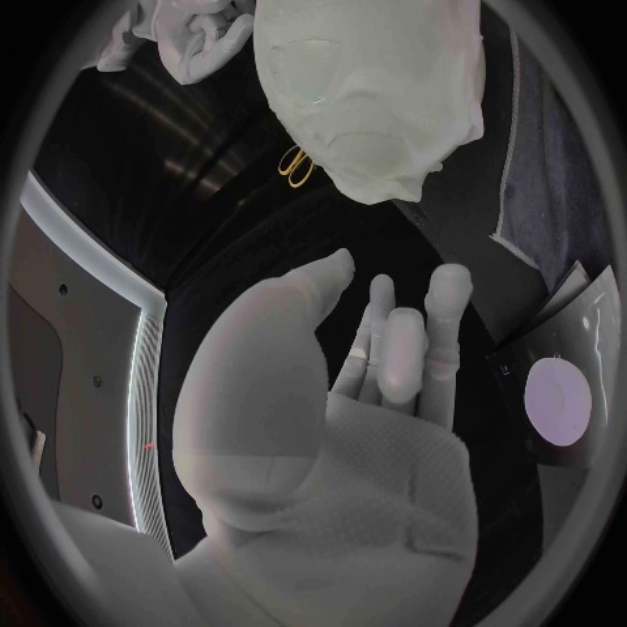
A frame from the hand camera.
Prompt: Need the farther of the spot at pixel (x=273, y=257) and the spot at pixel (x=254, y=207) from the camera.
Response: The spot at pixel (x=254, y=207)

Prompt: If you measured straight from the spot at pixel (x=273, y=257) to the spot at pixel (x=243, y=166) with a ruler, what would you get in inches? Roughly is fine.
Response: 22 inches

Prompt: Work out how far the spot at pixel (x=196, y=225) is from the camera's viewpoint. Report lengths in inches. Roughly is fine.
Response: 38 inches

Prompt: Give me the range from the camera to the spot at pixel (x=239, y=208). Report lengths in inches. Roughly is fine.
Response: 39 inches

Prompt: Along the viewing direction, how far away is the spot at pixel (x=243, y=166) in inches? Roughly is fine.
Response: 35 inches

Prompt: Give me the range from the camera to the spot at pixel (x=271, y=188). Report lengths in inches. Roughly is fine.
Response: 37 inches

Prompt: Any idea how far the spot at pixel (x=196, y=225) is from the spot at pixel (x=271, y=188) in inches? Roughly is fine.
Response: 22 inches

